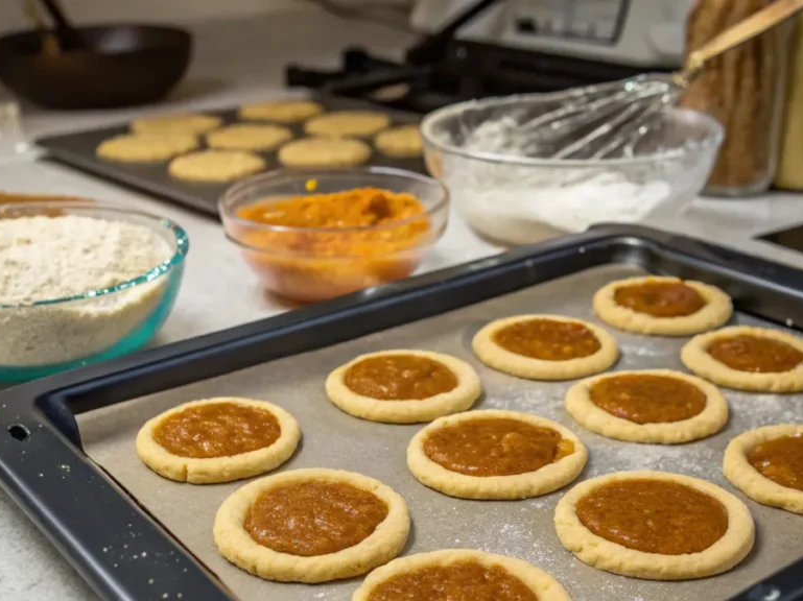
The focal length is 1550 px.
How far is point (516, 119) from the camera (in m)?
1.090
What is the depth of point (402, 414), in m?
0.803
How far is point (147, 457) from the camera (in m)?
0.761
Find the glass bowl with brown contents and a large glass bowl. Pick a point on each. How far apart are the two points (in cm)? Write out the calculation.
Glass bowl with brown contents: pixel (334, 227), depth ≈ 91.7 cm
Large glass bowl: pixel (565, 182), depth ≈ 96.9 cm
Offset across the image ≈ 14.6 cm
Depth offset = 96.9 - 91.7 = 5.2 cm
Total distance = sqrt(offset across the image^2 + depth offset^2) = sqrt(14.6^2 + 5.2^2) = 15.5 cm
